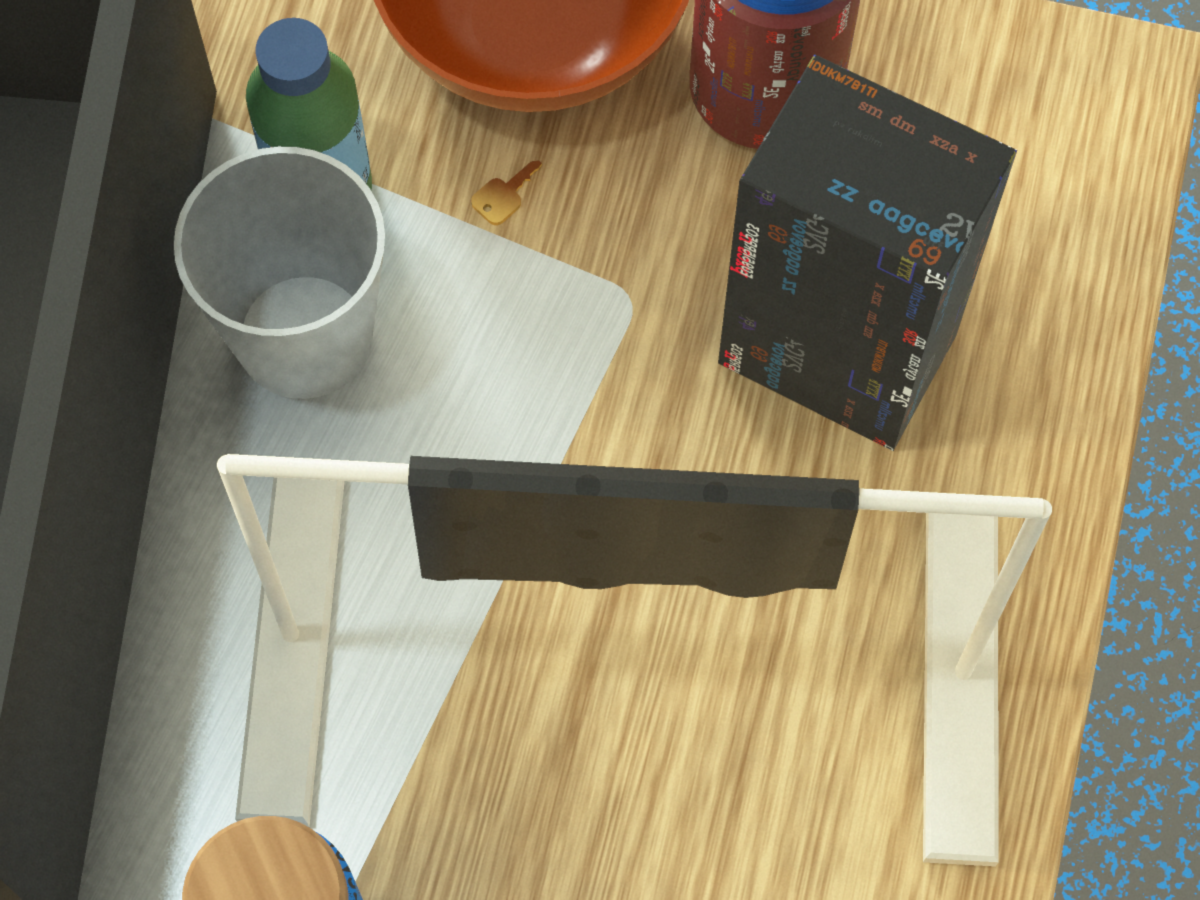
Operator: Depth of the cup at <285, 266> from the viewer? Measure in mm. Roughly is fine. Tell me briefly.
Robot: Its depth is about 1119 millimeters.
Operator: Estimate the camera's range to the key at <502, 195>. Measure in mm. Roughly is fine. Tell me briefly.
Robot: 1146 millimeters or so.
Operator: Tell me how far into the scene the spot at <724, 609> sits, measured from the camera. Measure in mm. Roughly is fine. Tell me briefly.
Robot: About 1076 millimeters.
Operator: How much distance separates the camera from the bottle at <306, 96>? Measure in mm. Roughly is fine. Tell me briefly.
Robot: The bottle at <306, 96> sits about 1049 millimeters away.
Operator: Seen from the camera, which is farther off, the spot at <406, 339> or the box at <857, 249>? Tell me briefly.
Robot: The spot at <406, 339> is the more distant one.
